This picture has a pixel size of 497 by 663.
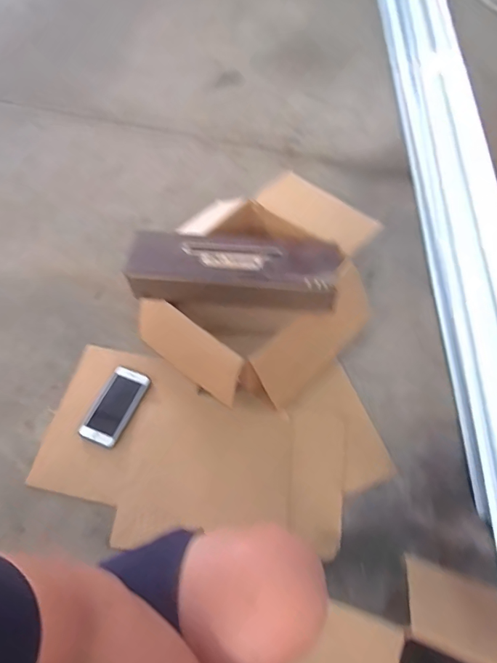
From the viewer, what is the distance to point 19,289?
104.4 cm

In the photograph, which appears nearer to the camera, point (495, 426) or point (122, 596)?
point (122, 596)

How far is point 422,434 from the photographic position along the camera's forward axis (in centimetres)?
83.0

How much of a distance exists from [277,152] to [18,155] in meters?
0.75

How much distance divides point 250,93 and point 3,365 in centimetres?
107.6

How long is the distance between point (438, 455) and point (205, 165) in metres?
0.96

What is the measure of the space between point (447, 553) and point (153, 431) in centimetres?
55.5

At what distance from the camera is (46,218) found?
1.14m

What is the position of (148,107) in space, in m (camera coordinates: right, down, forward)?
(-0.298, -0.669, 1.313)

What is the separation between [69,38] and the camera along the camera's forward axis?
5.619 feet

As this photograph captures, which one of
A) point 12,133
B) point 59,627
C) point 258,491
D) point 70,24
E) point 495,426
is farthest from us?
point 70,24

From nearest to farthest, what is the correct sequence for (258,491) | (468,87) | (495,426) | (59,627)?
(59,627) < (495,426) < (258,491) < (468,87)

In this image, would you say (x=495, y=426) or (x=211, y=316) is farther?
(x=211, y=316)

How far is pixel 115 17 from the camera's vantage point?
1736 millimetres

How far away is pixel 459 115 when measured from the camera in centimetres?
108.1

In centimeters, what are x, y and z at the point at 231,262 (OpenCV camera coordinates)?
(-3.1, -12.5, 79.1)

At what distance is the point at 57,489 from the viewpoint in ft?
2.69

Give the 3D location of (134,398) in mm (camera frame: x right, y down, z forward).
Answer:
(-228, 133, 878)

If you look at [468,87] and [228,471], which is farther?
[468,87]

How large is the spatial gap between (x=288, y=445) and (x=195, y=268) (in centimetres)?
36.9

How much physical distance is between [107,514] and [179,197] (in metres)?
0.83

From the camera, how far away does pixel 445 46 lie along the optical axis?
1187 mm

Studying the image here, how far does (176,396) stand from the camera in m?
0.88
